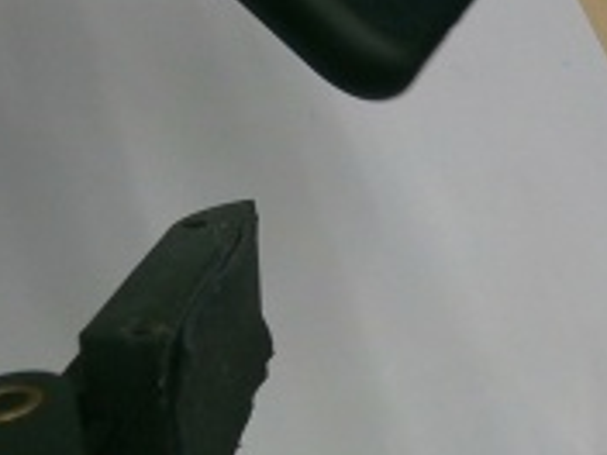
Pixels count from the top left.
Measured from the camera, point (339, 136) is 0.276 m away.
The distance from the camera to point (588, 222) is 0.337 m.
The distance between the lens and point (387, 43) is 0.119 m.
The image puts point (98, 53) at a depth of 0.238 m.
Out of point (460, 5) and point (8, 1), the one further from the camera is point (8, 1).
Point (8, 170) lies at roughly 0.207 m from the camera.
The distance of point (387, 43) from point (98, 53) is about 0.142 m.
